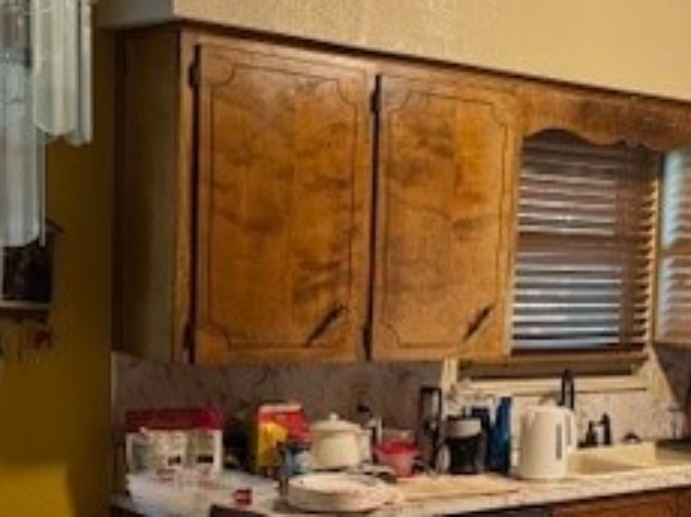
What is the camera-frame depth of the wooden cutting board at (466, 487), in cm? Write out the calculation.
Opposite edges: (394, 487), (524, 486)
True size across the line of sight ~ 37.0 cm
Size in pixels = sqrt((524 - 394)**2 + (487 - 486)**2) = 130 px
Focal length ~ 1290 px
Distance = focal length * true size / size in pixels = 1290 * 37.0 / 130 = 367.2 cm
